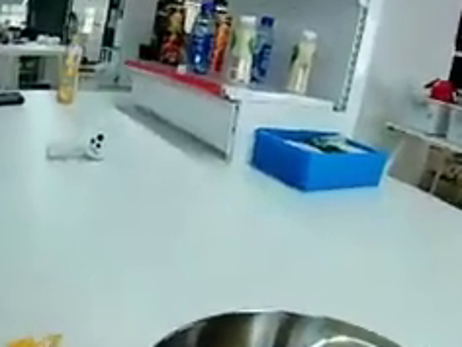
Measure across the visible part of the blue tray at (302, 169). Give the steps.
Real size ≈ 30.7 cm
Edges: (254, 152), (382, 171)
Size in the image = √((382 - 254)² + (171 - 152)²) = 129 px
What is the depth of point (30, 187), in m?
0.595
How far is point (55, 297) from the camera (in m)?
0.371
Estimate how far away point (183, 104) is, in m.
1.090
